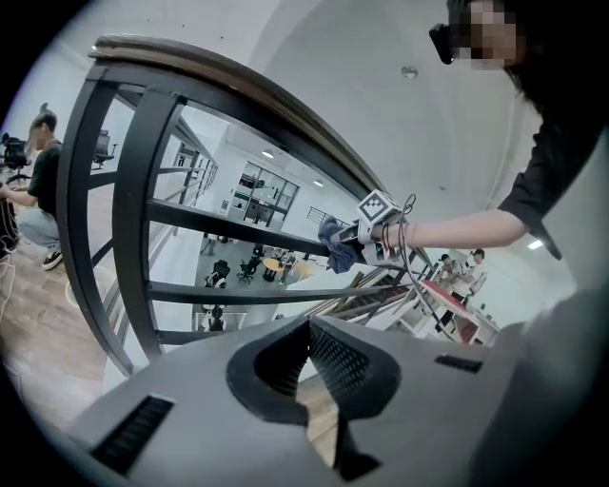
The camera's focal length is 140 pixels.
Q1. Compute the depth difference, the spot at (219, 136) minus the spot at (348, 174). (in inches)
A1. 116.5 inches

Q2. Depth of the spot at (333, 245) minus depth of the spot at (218, 302)? (in inches)
A2. 3.3 inches

Q3. Out of the spot at (282, 336) and the spot at (201, 212), which one is the farther away?
A3. the spot at (201, 212)

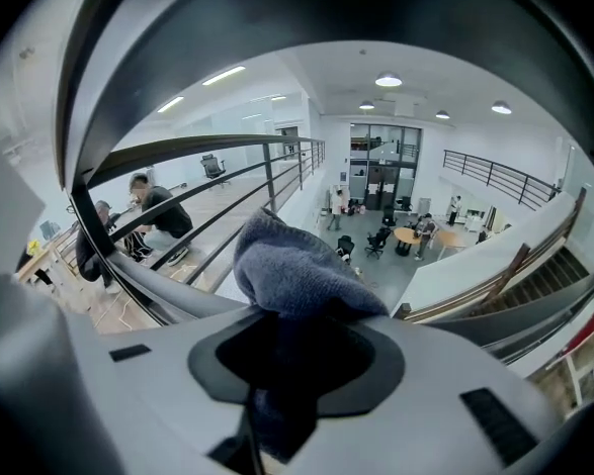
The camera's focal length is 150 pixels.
Q4. Compute the depth difference, the spot at (272, 199) minus the spot at (292, 273). (in inches)
A4. 56.0 inches

Q5. Out of the spot at (346, 245) and the bunched cloth near (295, 273), which one is the farther away?
A5. the spot at (346, 245)

